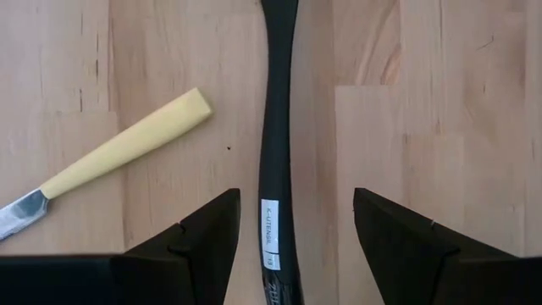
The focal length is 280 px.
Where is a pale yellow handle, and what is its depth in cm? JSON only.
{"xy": [185, 113], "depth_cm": 16.2}
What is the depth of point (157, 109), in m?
0.17
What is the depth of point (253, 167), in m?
0.18
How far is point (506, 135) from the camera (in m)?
0.19
